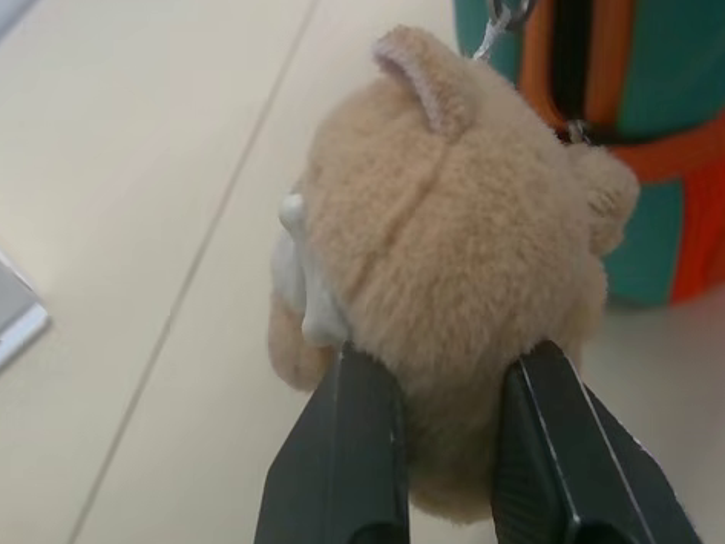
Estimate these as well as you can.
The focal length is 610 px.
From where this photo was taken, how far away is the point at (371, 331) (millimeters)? About 77 millimeters
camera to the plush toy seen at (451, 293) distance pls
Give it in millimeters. About 75 millimeters
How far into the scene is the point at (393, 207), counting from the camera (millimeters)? About 81 millimeters
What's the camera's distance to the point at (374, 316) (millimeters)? About 77 millimeters
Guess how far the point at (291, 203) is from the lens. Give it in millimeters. About 102 millimeters
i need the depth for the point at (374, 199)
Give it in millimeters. About 83 millimeters
